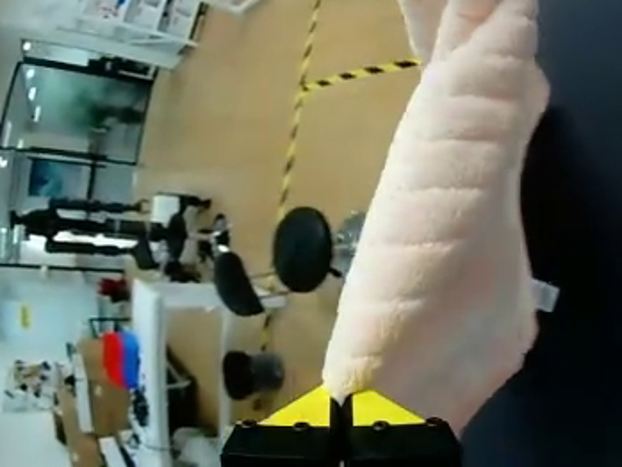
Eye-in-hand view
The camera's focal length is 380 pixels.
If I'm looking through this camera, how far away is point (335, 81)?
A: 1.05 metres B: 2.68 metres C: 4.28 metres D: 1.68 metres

D

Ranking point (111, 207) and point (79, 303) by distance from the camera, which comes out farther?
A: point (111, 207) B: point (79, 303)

B

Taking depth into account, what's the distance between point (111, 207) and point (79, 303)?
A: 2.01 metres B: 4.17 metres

A

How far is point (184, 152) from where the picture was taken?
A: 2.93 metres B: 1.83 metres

A

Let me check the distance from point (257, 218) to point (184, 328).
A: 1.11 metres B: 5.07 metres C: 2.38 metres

A

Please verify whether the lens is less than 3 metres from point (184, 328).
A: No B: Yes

B

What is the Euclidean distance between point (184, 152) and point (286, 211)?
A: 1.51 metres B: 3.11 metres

A

